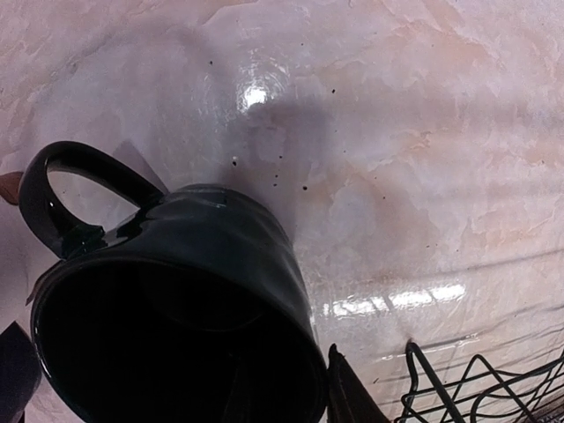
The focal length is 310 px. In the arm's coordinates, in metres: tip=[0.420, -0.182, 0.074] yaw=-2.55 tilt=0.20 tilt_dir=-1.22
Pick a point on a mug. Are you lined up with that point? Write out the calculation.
Mug: pixel (171, 316)
Going straight down, the gripper lands at: (286, 366)
Error right in the image ≈ -0.056 m
Error up in the image ≈ -0.014 m (as if seen from straight overhead; perspective puts the point's pixel above the landing spot)
Image right, in the arm's axes = (cos(yaw), sin(yaw)) = (cos(-2.55), sin(-2.55)) = (-0.830, -0.558)
Image up, in the arm's axes = (-sin(yaw), cos(yaw)) = (0.558, -0.830)
Move = error right × image right + error up × image up = -0.056 × (-0.830, -0.558) + (-0.014) × (0.558, -0.830) = (0.039, 0.043) m
Target = tip + move = (0.420, -0.182) + (0.039, 0.043) = (0.459, -0.139) m
Length of the move = √(0.039² + 0.043²) = 0.058 m
Lined up (within 0.02 m)? 0.058 ≥ 0.02, so no
